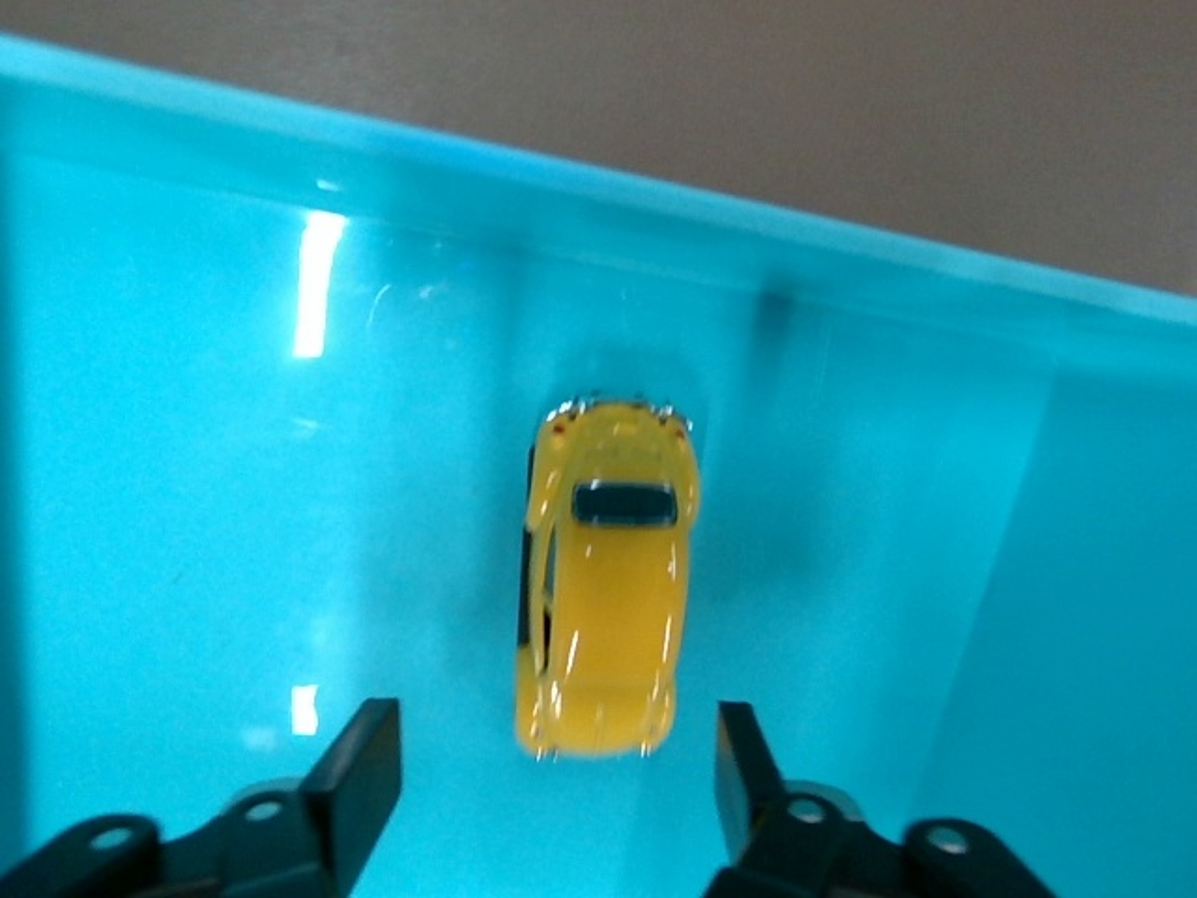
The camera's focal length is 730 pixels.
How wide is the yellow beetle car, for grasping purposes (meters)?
0.041 meters
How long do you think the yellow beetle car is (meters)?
0.091 meters
